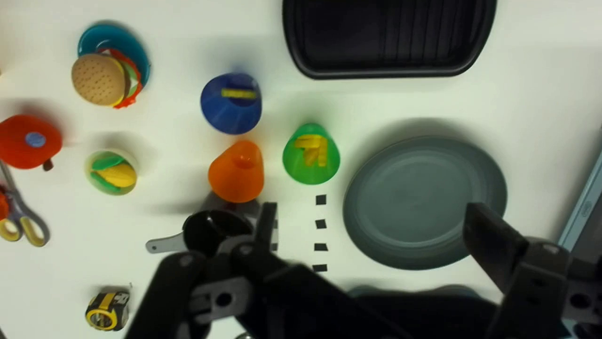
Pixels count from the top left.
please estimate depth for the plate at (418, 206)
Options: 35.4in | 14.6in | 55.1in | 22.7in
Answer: 22.7in
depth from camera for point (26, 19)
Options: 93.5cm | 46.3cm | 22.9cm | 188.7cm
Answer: 46.3cm
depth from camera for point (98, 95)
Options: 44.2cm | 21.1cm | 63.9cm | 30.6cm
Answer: 44.2cm
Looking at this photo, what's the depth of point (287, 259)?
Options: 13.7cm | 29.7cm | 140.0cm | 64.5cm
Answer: 64.5cm
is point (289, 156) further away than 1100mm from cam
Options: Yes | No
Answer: No
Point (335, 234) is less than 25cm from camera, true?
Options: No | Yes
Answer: No
